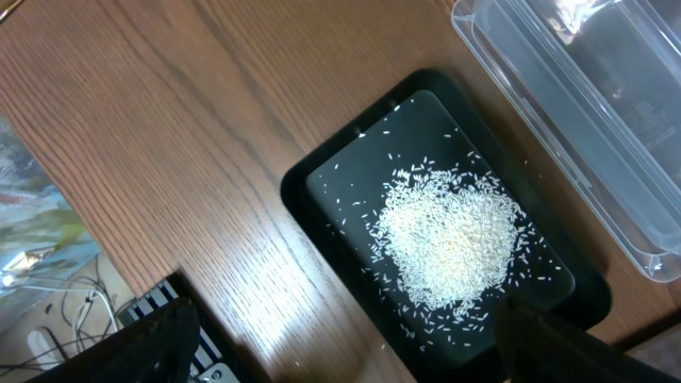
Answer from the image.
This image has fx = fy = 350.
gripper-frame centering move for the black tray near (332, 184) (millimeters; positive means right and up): [-10, -78]
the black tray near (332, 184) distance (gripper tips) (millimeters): 264
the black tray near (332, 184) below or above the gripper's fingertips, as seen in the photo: above
